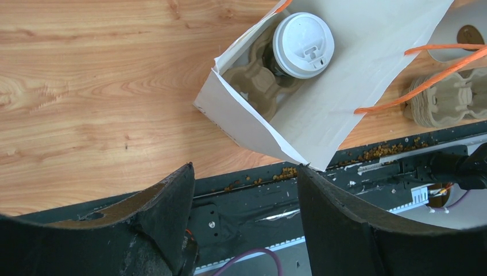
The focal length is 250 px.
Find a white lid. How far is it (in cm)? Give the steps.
Pixel: (303, 43)
Endpoints: (280, 22), (325, 67)
Size in the image = √((325 - 280)² + (67 - 22)²) = 64 px
True size ≈ 8.7 cm
Depth = focal length · true size / size in the image = 250 · 8.7 / 64 = 34.0 cm
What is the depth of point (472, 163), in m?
0.46
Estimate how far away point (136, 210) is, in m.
0.08
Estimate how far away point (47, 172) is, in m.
0.37
